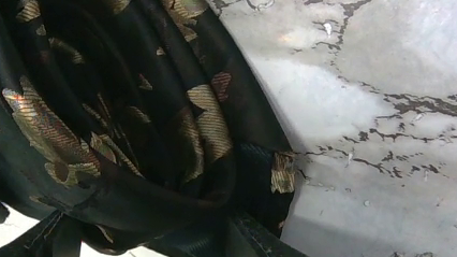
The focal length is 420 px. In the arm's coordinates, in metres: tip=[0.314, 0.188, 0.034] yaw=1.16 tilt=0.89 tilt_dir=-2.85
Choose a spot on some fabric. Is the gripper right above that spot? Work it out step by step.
Fabric: at (98, 99)
Spot straight below the gripper: (151, 217)
Gap right in the image ≈ -0.009 m
Gap up in the image ≈ 0.042 m
Image right, in the arm's axes = (cos(yaw), sin(yaw)) = (cos(1.16), sin(1.16)) = (0.399, 0.917)
Image up, in the arm's axes = (-sin(yaw), cos(yaw)) = (-0.917, 0.399)
Move = gap right × image right + gap up × image up = -0.009 × (0.399, 0.917) + 0.042 × (-0.917, 0.399) = (-0.042, 0.009) m
Goal = tip + move = (0.314, 0.188) + (-0.042, 0.009) = (0.272, 0.197) m
Length of the move = √((-0.042)² + 0.009²) = 0.043 m
Lined up (within 0.02 m)? 0.043 ≥ 0.02, so no
